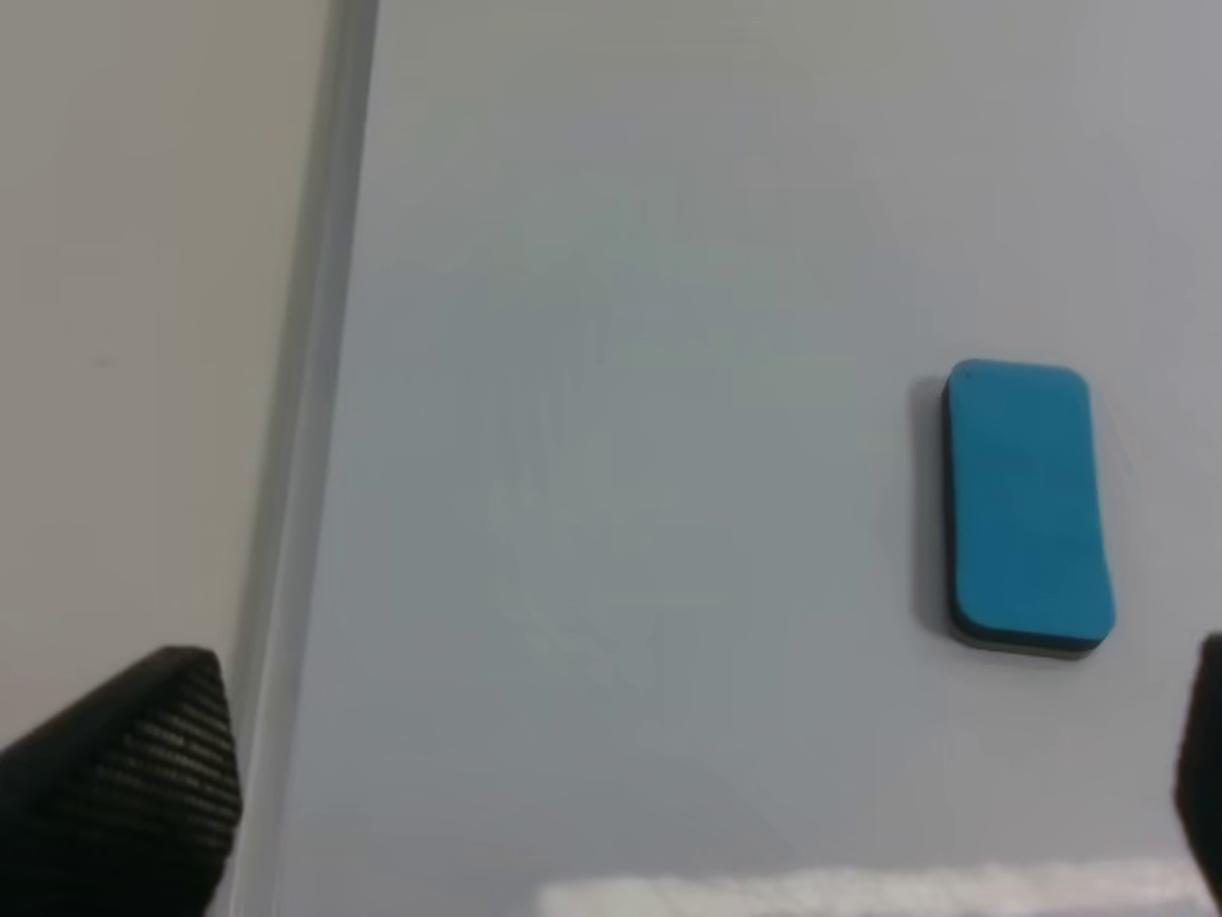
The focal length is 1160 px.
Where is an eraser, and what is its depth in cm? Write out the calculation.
Position in the image: (1026, 505)
Endpoints: (1022, 364), (1031, 652)
Size in the image = √((1031 - 1022)² + (652 - 364)²) = 288 px
Actual size ≈ 10.9 cm
Depth = focal length × actual size / size in the image = 1160 × 10.9 / 288 = 43.9 cm
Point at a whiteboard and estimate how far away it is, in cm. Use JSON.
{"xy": [632, 381], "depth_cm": 46.0}
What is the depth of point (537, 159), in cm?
51.2
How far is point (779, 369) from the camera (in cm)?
46.1
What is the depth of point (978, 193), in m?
0.496
